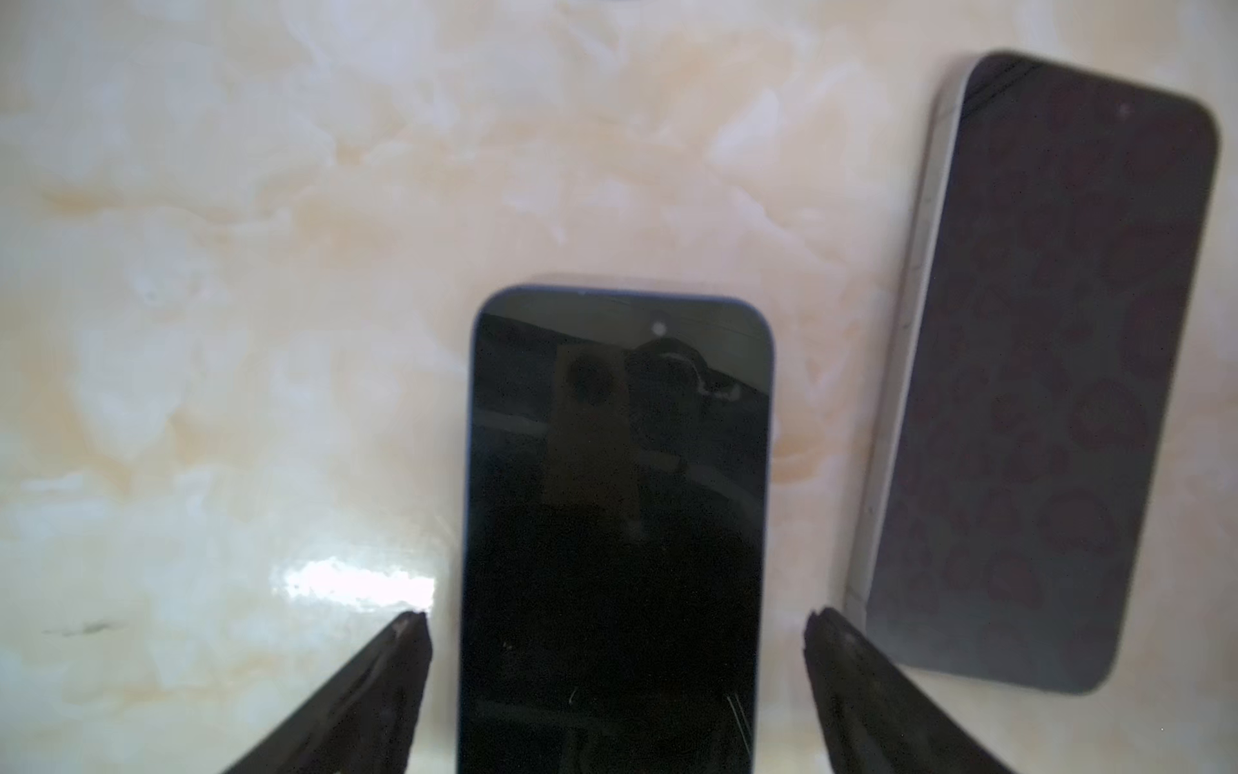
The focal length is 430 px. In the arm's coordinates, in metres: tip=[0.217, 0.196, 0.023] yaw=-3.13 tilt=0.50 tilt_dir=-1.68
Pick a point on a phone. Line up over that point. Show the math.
Phone: pixel (621, 398)
Going straight down, the gripper lands at: (614, 617)
Offset right in the picture ≈ 0.002 m
Offset up in the picture ≈ 0.049 m
Picture right, in the arm's axes = (cos(yaw), sin(yaw)) = (cos(-3.13), sin(-3.13)) = (-1.000, -0.012)
Picture up, in the arm's axes = (-sin(yaw), cos(yaw)) = (0.012, -1.000)
Move = offset right × picture right + offset up × picture up = 0.002 × (-1.000, -0.012) + 0.049 × (0.012, -1.000) = (-0.001, -0.049) m
Goal = tip + move = (0.217, 0.196) + (-0.001, -0.049) = (0.216, 0.147) m
Length of the move = √((-0.001)² + (-0.049)²) = 0.049 m
Lined up to begin with (within 0.02 m)? 0.049 ≥ 0.02, so no
